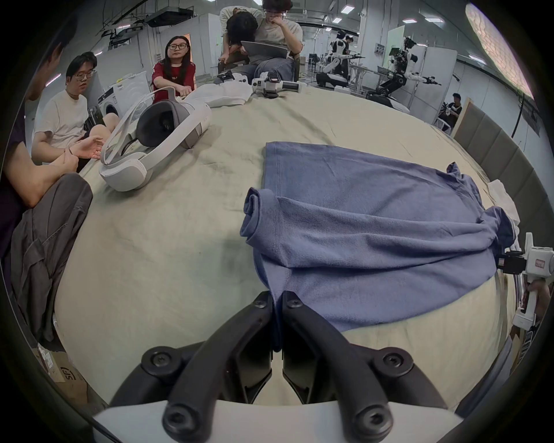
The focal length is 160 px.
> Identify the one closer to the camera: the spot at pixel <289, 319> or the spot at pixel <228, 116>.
spot at pixel <289, 319>
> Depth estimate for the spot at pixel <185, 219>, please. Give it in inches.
7.1
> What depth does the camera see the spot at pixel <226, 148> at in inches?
10.4
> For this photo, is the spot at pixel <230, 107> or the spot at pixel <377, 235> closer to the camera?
spot at pixel <377, 235>
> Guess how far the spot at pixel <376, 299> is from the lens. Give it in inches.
4.9
